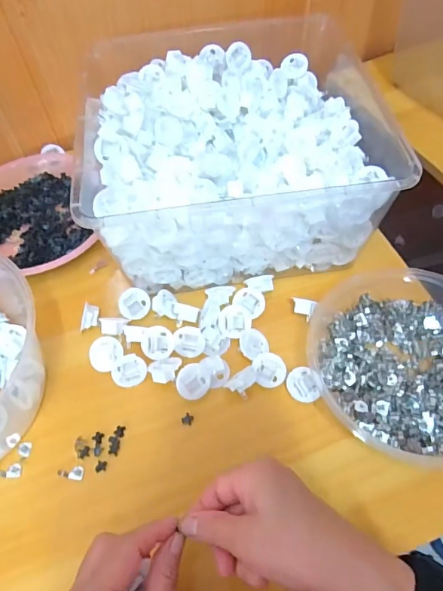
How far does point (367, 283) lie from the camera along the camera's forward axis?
45.1 cm

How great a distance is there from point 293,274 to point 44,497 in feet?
1.075

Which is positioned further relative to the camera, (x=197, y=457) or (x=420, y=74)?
(x=420, y=74)

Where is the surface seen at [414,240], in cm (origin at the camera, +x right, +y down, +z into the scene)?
(48.6, -13.7, 111.7)

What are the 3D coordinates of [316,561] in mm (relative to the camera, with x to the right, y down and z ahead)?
(54, 151, 252)

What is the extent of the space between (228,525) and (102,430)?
0.569 feet

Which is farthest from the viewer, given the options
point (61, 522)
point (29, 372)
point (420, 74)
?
point (420, 74)

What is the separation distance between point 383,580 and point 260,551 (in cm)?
6.8

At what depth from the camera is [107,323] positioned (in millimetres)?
455

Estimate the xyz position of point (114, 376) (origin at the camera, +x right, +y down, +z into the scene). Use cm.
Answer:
(-10.3, 7.7, 42.5)

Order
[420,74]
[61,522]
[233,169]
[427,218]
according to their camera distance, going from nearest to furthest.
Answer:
[61,522] → [233,169] → [420,74] → [427,218]

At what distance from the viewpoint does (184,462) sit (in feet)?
1.281

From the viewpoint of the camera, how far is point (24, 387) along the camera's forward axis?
418mm

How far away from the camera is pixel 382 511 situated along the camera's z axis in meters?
0.362

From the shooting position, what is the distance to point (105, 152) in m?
0.452

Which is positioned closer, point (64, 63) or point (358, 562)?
point (358, 562)

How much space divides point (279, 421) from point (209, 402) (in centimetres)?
6.7

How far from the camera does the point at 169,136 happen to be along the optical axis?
48.0cm

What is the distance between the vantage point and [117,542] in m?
0.289

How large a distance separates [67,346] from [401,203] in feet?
3.077

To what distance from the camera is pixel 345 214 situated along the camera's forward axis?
410 mm

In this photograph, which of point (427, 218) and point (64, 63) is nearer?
point (64, 63)

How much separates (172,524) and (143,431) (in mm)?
109
